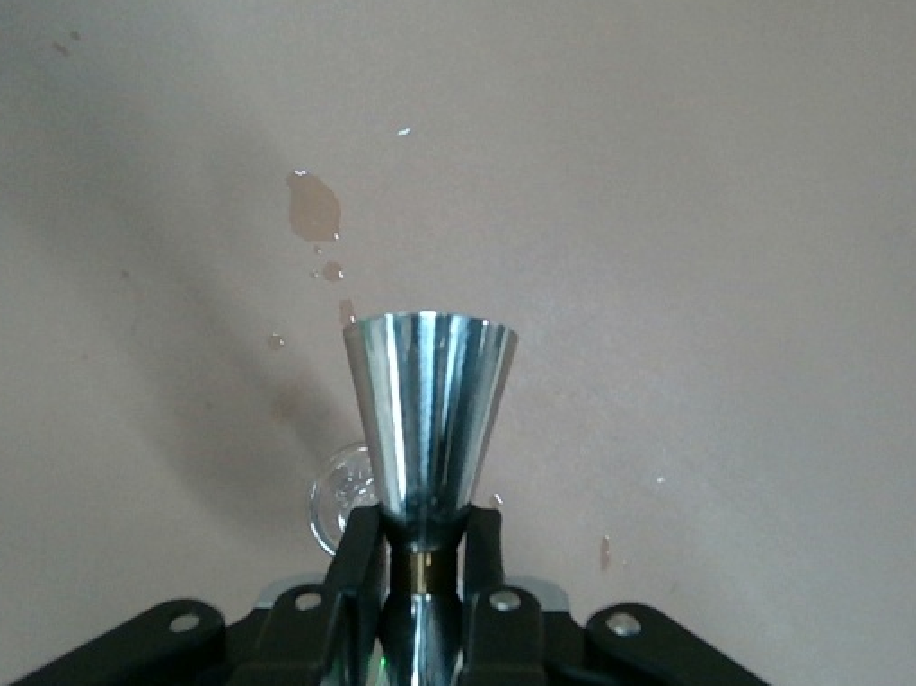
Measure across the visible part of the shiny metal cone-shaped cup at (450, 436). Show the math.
Actual size: about 4.4 cm
Endpoints: (425, 311), (465, 509)
Size in pixels = sqrt((465 - 425)^2 + (509 - 311)^2) = 202 px
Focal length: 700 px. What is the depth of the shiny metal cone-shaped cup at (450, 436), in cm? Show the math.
Depth = focal length * actual size / size in pixels = 700 * 4.4 / 202 = 15.2 cm
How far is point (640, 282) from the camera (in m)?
0.361
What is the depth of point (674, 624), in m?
0.112
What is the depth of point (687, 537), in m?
0.392
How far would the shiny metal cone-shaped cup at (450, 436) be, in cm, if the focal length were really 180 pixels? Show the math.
Depth = focal length * actual size / size in pixels = 180 * 4.4 / 202 = 3.9 cm
